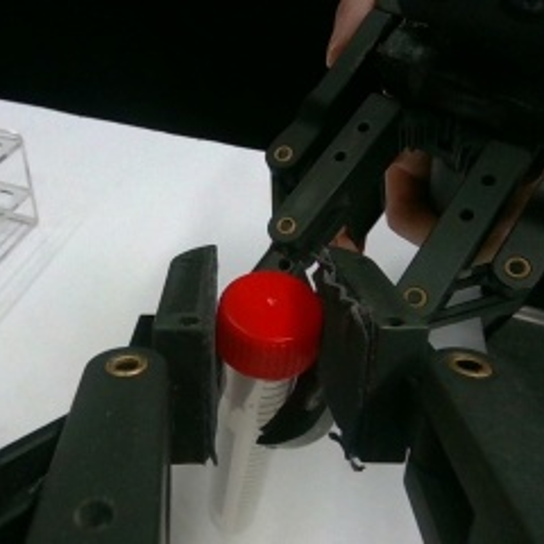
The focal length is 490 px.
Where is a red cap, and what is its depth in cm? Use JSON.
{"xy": [270, 309], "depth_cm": 9.4}
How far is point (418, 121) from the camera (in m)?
0.140
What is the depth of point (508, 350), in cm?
115.2
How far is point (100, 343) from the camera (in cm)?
29.3
